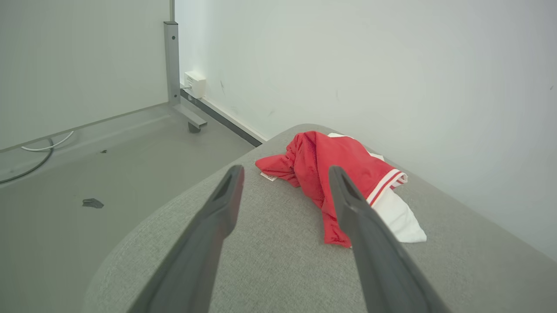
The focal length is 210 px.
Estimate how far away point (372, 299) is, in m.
0.063
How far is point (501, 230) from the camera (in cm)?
36.8
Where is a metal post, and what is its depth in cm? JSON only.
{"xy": [171, 61], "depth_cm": 73.5}
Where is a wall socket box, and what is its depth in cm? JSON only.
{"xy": [195, 83], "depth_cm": 88.0}
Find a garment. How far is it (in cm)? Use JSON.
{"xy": [350, 161], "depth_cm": 26.8}
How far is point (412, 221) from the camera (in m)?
0.293
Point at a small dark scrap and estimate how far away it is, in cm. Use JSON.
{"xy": [92, 203], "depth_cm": 58.4}
